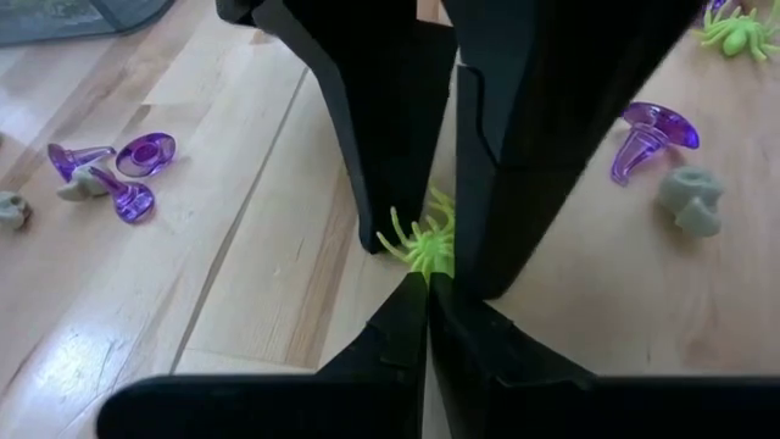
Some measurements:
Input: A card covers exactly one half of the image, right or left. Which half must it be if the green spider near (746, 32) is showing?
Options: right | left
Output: left
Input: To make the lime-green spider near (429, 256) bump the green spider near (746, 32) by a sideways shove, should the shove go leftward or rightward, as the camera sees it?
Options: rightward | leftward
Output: rightward
